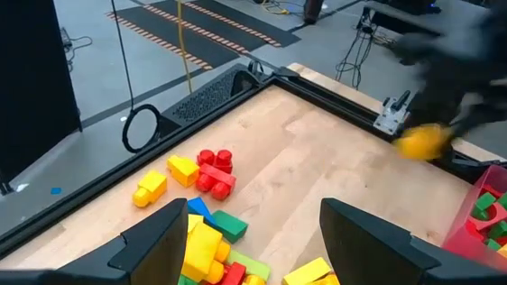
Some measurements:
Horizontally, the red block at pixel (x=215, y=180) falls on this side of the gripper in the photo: left
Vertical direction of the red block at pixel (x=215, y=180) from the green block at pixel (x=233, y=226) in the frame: up
